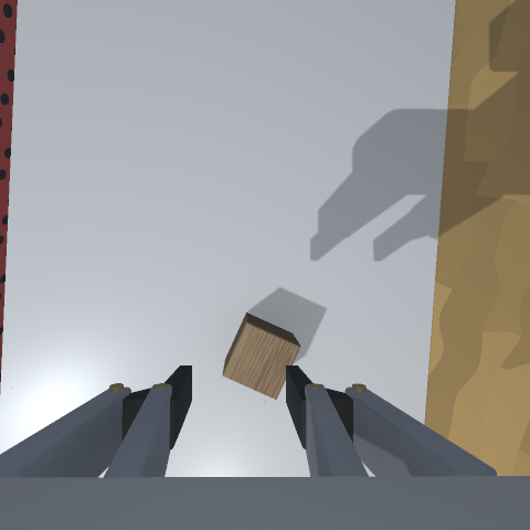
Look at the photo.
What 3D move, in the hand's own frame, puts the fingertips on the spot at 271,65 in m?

Right: 0.025 m, then up: 0.214 m, then forward: 0.109 m.

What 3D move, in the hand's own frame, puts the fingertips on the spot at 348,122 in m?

Right: 0.086 m, then up: 0.170 m, then forward: 0.111 m.

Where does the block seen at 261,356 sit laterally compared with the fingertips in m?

Right: 0.015 m.

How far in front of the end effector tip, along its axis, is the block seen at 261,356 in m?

0.079 m.

